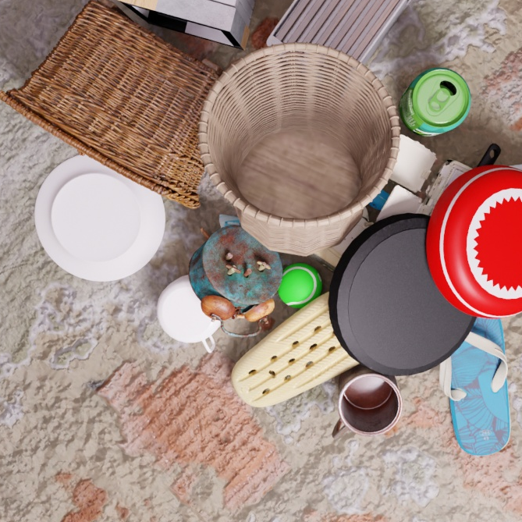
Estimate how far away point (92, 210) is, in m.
1.032
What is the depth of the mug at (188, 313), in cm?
103.3
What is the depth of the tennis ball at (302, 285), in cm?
103.5
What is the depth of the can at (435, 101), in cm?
97.3
